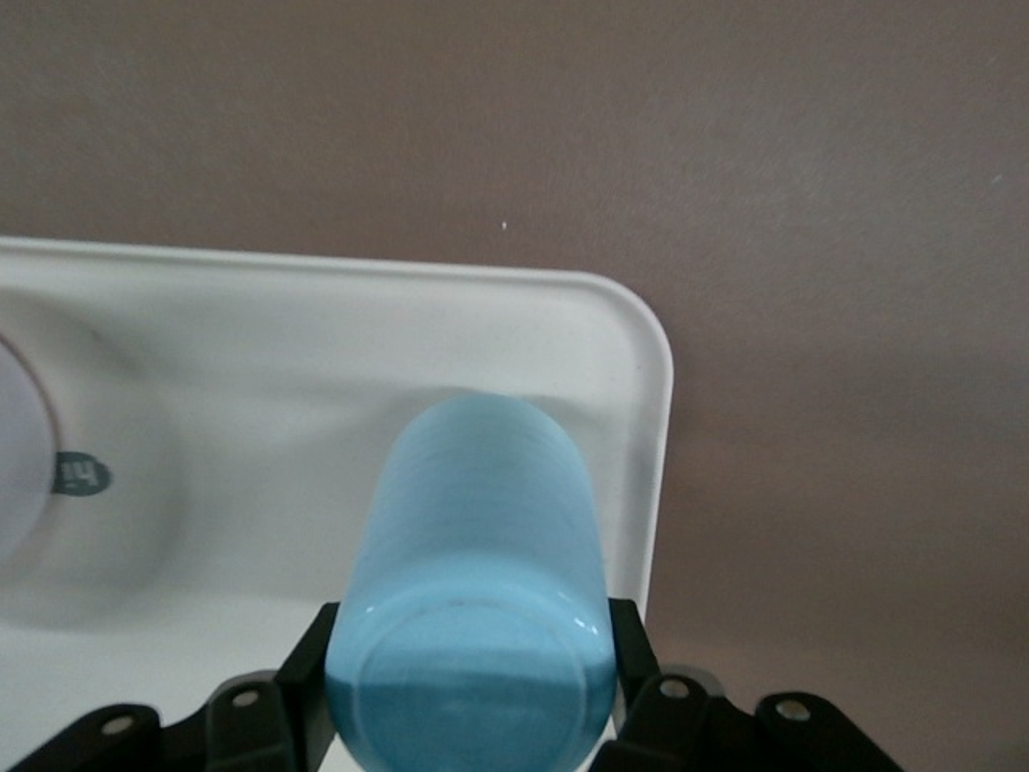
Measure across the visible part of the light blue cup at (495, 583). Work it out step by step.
Actual span ≈ 5.4 cm
Opposite edges: (351, 583), (603, 583)
Span in the image = 603 − 351 = 252 px
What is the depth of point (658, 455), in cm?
21.6
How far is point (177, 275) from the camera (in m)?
0.197
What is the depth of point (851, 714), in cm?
24.6
